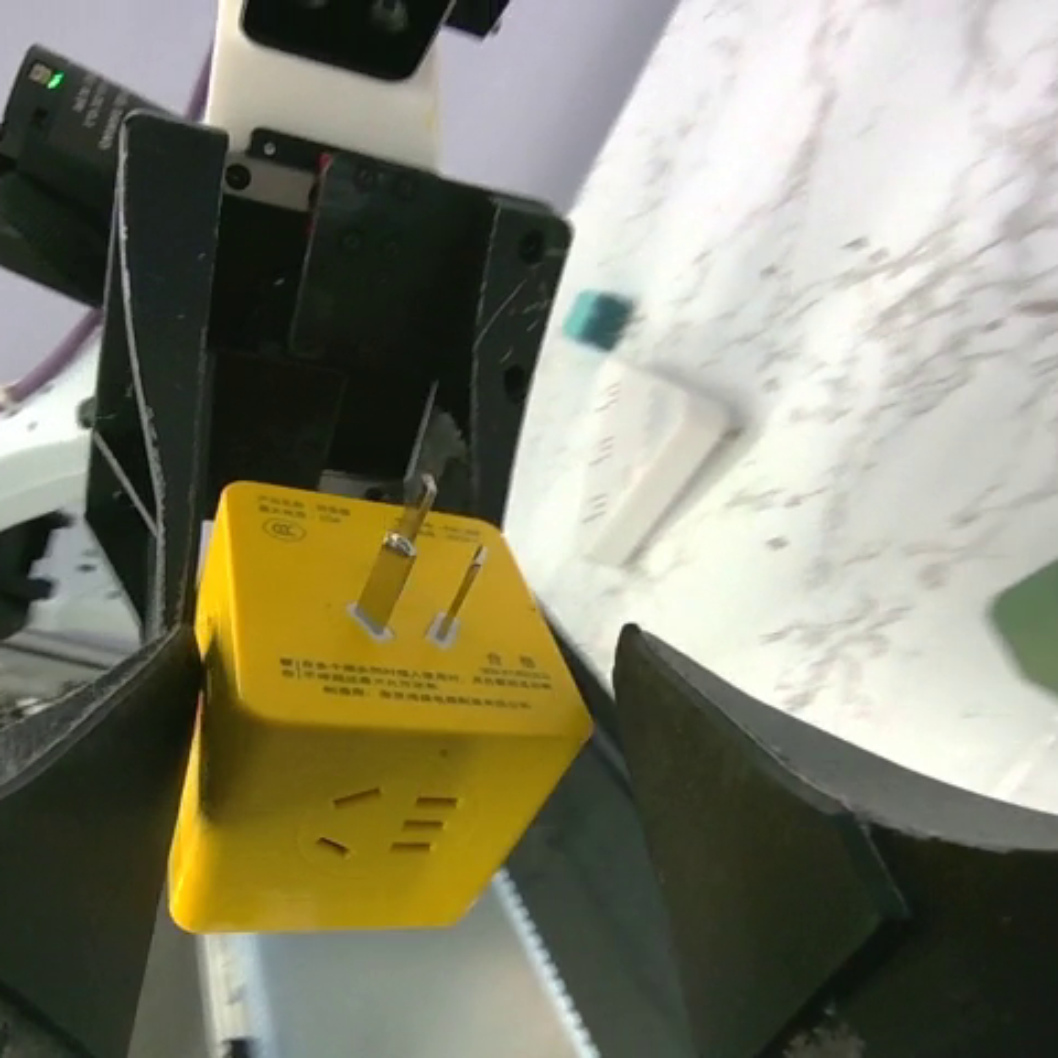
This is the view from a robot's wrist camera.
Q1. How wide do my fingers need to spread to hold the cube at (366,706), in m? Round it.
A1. The cube at (366,706): about 0.06 metres.

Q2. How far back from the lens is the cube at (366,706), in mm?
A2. Maybe 128 millimetres.

